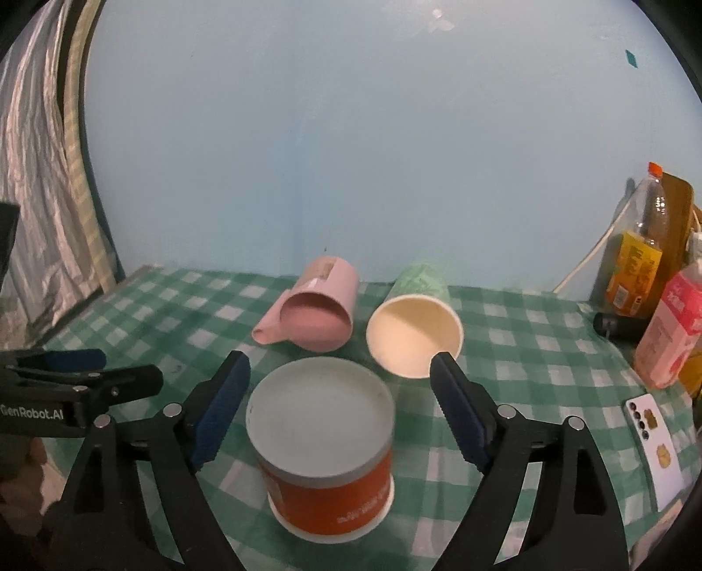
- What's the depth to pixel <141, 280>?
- 41.8 cm or so.
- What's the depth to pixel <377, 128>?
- 30.0 cm or so.
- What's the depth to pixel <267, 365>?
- 25.8 cm or so.
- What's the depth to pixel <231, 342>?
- 28.6 cm or so.
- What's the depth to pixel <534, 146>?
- 25.7 cm or so.
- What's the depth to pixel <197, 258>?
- 45.3 cm or so.
